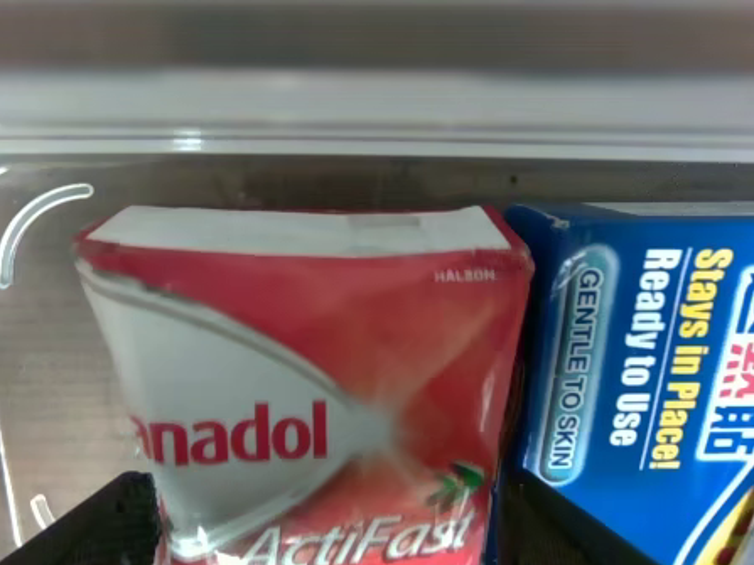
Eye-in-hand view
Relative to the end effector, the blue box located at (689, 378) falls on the right.
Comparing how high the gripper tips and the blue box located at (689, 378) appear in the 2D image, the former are lower.
